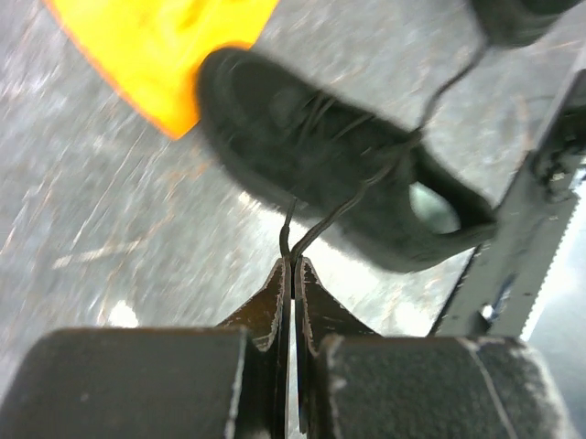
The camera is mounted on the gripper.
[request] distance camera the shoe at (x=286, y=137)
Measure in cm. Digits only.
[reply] 27.2
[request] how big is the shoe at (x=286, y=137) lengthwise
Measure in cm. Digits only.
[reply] 25.1
